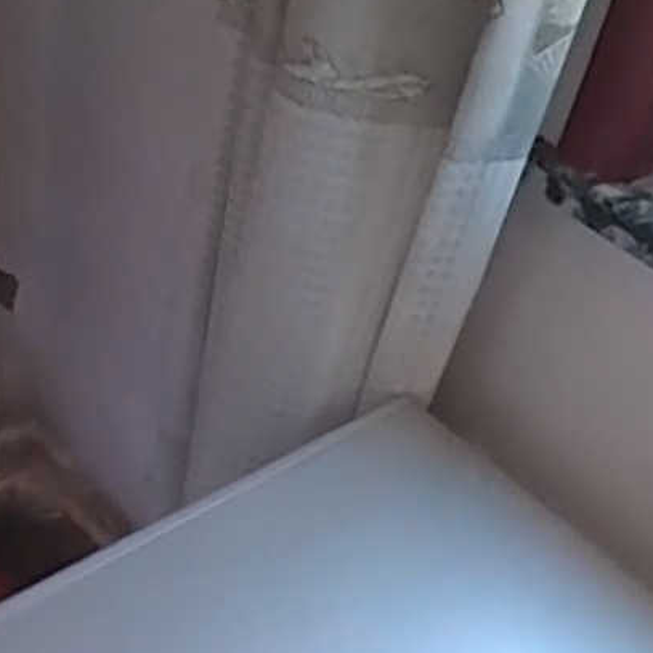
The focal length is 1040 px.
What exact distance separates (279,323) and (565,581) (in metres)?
0.362

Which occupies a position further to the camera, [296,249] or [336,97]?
[296,249]

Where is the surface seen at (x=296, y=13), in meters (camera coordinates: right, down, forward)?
(-0.023, -0.239, 0.801)

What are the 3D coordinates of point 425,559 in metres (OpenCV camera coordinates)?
(0.088, 0.206, 0.909)

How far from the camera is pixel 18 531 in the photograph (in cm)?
195.0

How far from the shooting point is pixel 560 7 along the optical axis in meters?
0.751

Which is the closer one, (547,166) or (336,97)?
(336,97)

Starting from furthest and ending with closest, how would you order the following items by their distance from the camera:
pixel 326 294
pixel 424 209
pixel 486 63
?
1. pixel 326 294
2. pixel 424 209
3. pixel 486 63

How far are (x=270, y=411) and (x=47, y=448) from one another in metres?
1.005

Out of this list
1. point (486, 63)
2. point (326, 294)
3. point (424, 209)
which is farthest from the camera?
point (326, 294)

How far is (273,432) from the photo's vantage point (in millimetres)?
1055

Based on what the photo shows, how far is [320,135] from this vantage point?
85.4 centimetres

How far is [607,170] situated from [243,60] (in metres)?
0.350

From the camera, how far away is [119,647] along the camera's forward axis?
0.794 metres

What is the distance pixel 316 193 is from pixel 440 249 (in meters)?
0.117

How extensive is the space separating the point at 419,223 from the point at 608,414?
10.01 inches

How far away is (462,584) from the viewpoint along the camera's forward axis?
922 millimetres

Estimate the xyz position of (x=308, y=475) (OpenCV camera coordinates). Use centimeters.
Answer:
(-1.5, 12.5, 86.2)

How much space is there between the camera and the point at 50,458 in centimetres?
194.3

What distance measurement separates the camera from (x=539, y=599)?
3.084 feet

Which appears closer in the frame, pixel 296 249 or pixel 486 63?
pixel 486 63

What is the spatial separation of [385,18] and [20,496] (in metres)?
1.419

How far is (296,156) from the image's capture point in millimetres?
871
